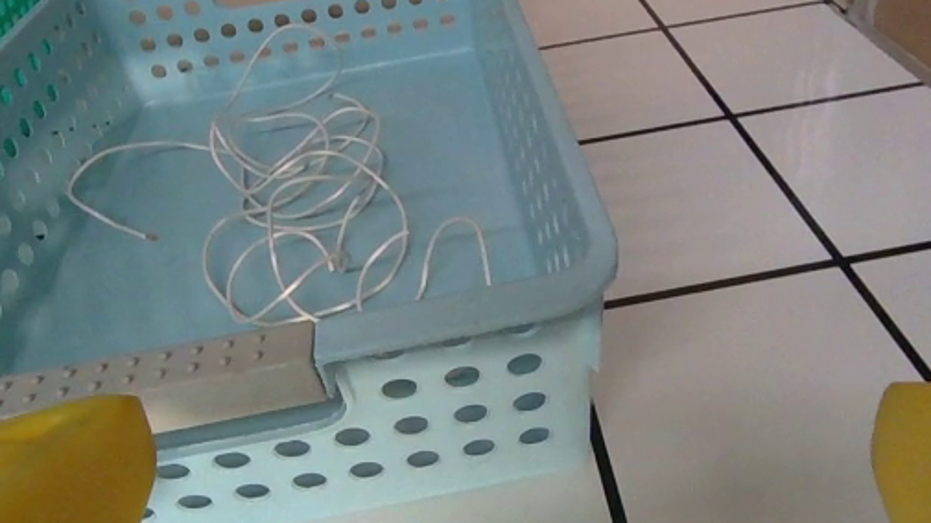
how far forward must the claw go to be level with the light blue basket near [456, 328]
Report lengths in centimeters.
about 4.4 centimeters
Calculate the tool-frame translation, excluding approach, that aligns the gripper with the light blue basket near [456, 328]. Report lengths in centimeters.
left: 0.9 centimeters; down: 2.0 centimeters
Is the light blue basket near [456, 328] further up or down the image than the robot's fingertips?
up
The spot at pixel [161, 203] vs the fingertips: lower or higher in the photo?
higher
